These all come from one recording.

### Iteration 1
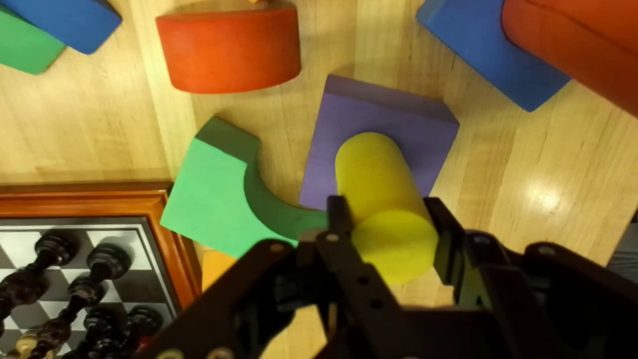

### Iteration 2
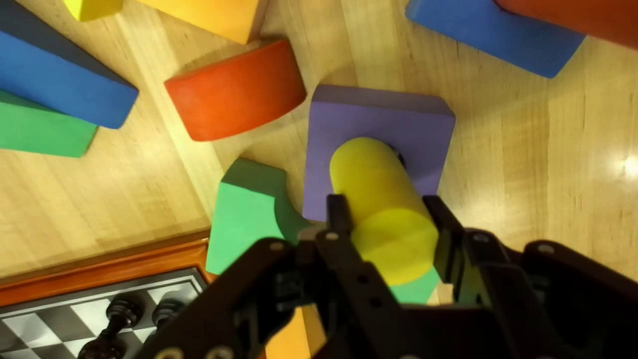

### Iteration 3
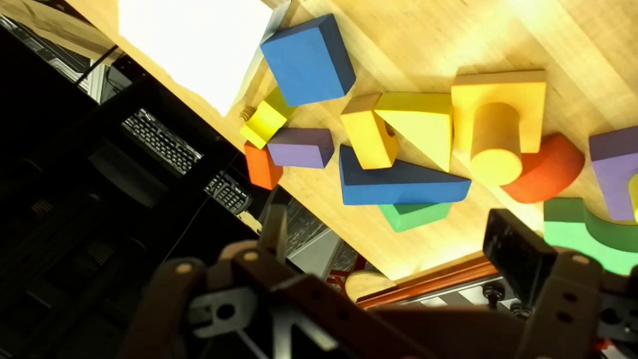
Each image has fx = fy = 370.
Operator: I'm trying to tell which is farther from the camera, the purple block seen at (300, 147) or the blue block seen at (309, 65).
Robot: Of the purple block seen at (300, 147) and the blue block seen at (309, 65), the camera is farther from the purple block.
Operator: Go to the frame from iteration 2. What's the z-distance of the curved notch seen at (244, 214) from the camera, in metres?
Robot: The curved notch seen at (244, 214) sits 0.230 meters from the camera.
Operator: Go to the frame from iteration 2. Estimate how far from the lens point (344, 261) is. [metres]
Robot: Measured from the camera, point (344, 261) is 0.107 meters away.
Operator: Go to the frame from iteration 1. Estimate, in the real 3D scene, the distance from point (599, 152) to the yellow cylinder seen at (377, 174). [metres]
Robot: The distance from point (599, 152) to the yellow cylinder seen at (377, 174) is 0.177 meters.
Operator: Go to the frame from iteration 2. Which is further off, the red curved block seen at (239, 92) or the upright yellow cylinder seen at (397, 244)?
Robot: As for the red curved block seen at (239, 92) and the upright yellow cylinder seen at (397, 244), the farther away is the red curved block.
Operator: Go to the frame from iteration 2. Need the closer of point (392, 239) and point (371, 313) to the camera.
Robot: Comparing point (392, 239) with point (371, 313), the nearer to the camera is point (371, 313).
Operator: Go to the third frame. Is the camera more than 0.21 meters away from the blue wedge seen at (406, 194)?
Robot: yes
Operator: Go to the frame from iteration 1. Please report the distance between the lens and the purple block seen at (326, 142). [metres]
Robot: The depth at the purple block seen at (326, 142) is 0.206 meters.
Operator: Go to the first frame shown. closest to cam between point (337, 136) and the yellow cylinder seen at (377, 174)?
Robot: In the comparison between point (337, 136) and the yellow cylinder seen at (377, 174), the closer to the camera is the yellow cylinder seen at (377, 174).
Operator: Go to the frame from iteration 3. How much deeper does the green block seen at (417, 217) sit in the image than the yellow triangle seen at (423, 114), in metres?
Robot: Seen from the camera, the green block seen at (417, 217) lies further off than the yellow triangle seen at (423, 114) by about 0.101 meters.
